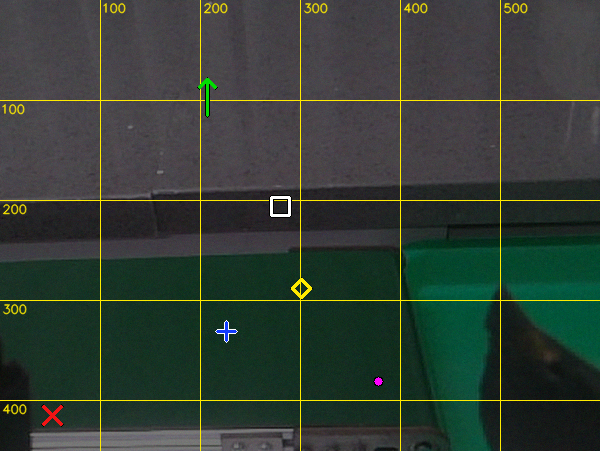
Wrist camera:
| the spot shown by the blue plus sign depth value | 462 mm |
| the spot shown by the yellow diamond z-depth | 492 mm |
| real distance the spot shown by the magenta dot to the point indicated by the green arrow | 390 mm |
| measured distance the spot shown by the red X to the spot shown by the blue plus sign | 113 mm |
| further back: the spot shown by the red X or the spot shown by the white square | The spot shown by the white square |
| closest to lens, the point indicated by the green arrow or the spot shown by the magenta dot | The spot shown by the magenta dot |
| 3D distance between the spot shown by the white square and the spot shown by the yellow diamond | 86 mm |
